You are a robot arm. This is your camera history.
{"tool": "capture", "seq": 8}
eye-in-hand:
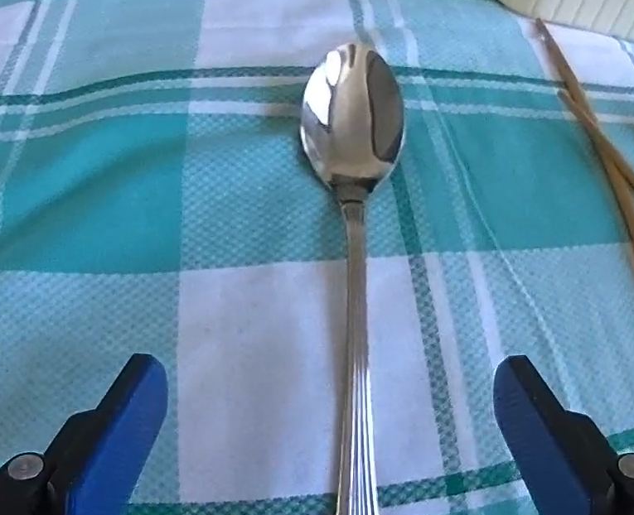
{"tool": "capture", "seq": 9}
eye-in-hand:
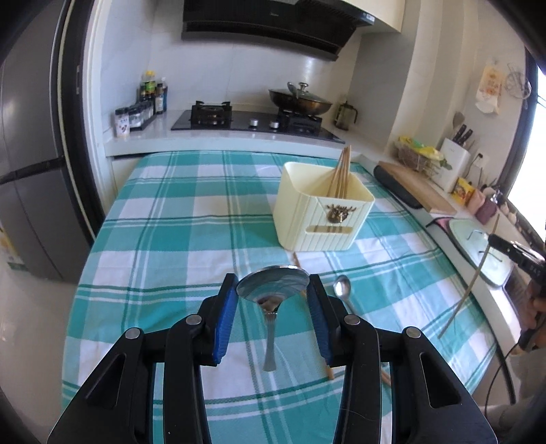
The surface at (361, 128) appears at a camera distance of 1.08 m.
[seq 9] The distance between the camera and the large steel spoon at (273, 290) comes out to 0.12 m.
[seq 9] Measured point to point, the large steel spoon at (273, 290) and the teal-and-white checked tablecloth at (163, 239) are 0.31 m apart.
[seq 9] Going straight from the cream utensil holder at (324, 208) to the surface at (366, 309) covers 0.19 m.
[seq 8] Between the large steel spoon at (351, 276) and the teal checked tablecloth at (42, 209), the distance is 0.12 m.
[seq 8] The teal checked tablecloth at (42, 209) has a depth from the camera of 0.17 m.
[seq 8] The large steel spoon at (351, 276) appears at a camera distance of 0.17 m.
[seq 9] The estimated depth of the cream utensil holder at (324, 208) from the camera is 0.33 m.
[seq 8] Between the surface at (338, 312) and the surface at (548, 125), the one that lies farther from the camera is the surface at (548, 125).
